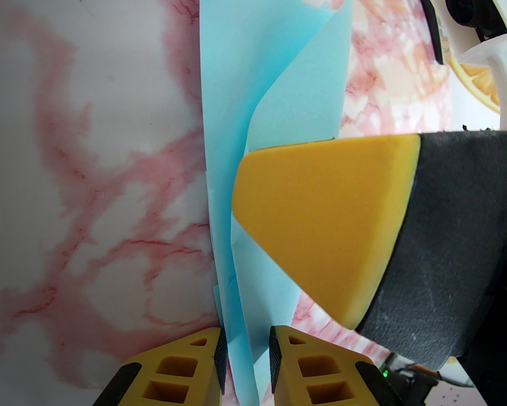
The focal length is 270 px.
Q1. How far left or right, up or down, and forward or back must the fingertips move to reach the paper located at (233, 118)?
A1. Right by 2 millimetres, up by 71 millimetres, forward by 13 millimetres

